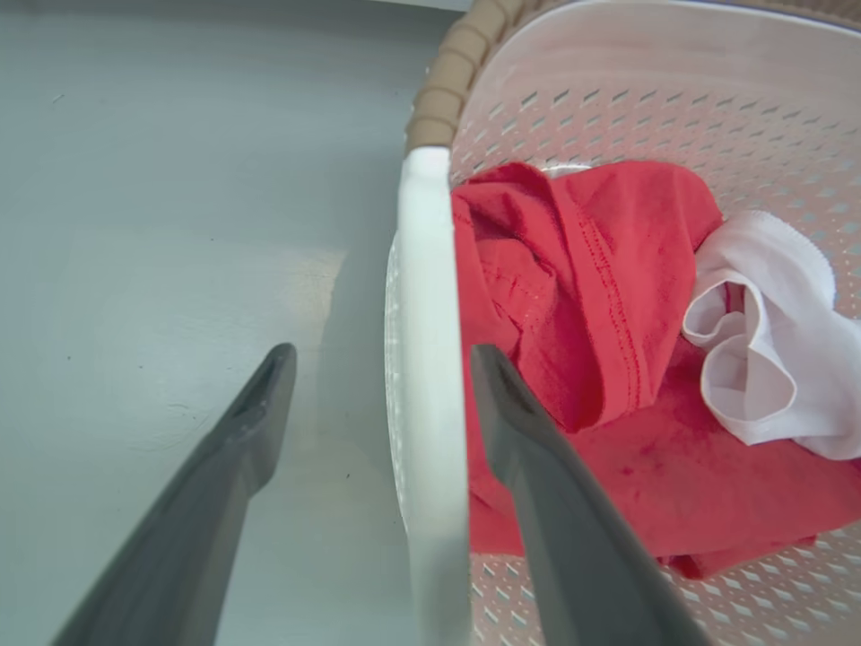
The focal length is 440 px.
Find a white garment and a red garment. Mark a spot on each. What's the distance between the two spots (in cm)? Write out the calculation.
White garment: pixel (809, 379), depth ≈ 17.0 cm
Red garment: pixel (578, 243), depth ≈ 17.2 cm
Gap in the image plane ≈ 11.0 cm
Depth gap = 17.2 − 17.0 = 0.2 cm
Straight-line distance = √(gap in the image plane² + depth gap²) = √(11.0² + 0.2²) = 11.0 cm
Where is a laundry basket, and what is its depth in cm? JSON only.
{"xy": [786, 95], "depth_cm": 15.3}
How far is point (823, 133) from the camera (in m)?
0.171
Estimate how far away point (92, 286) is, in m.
0.208
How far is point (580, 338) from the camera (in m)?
0.171
